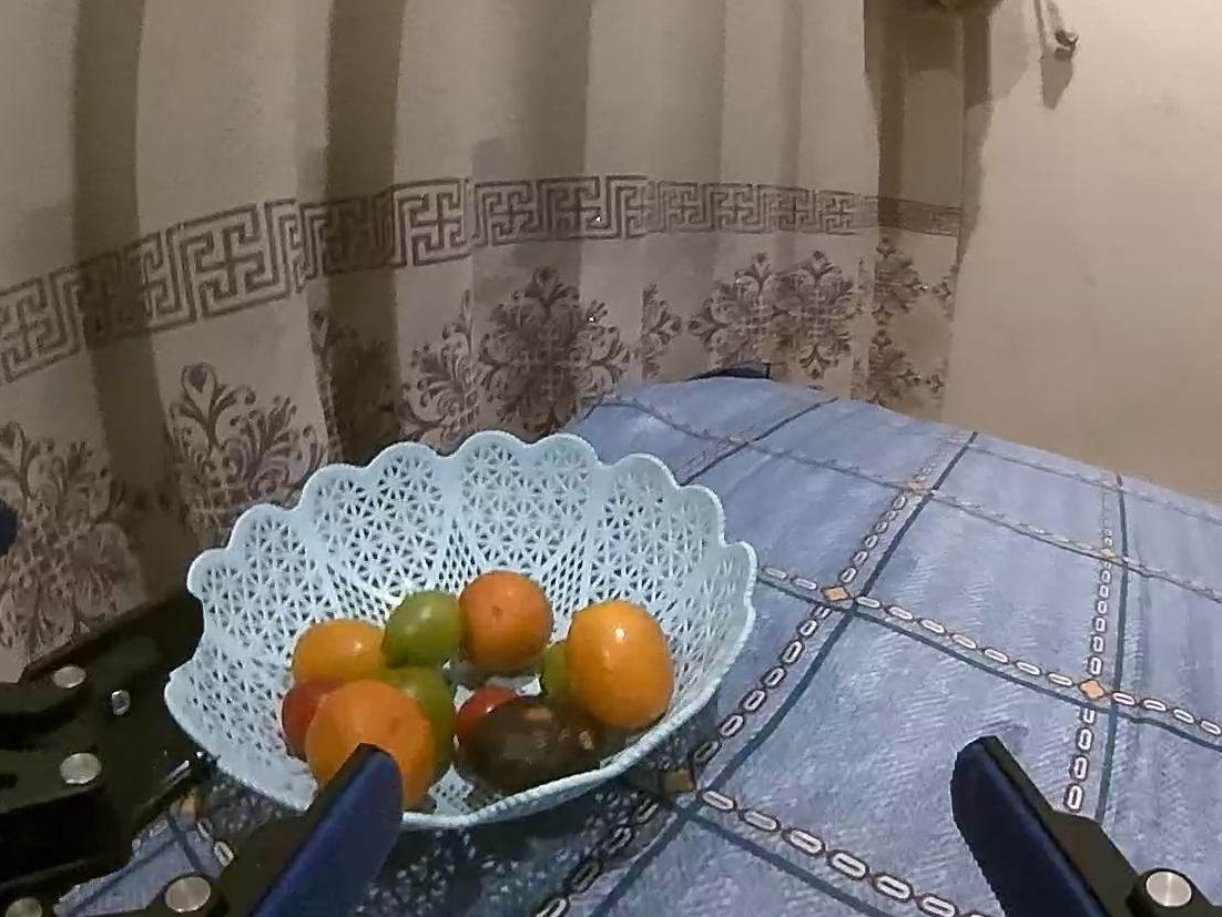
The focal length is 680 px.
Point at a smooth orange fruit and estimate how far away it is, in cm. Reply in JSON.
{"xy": [506, 618], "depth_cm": 24.2}
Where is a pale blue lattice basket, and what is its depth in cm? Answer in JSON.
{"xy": [414, 518], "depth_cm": 30.9}
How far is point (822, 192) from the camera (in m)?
0.655
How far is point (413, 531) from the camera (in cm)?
30.7
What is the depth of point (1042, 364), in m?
0.984
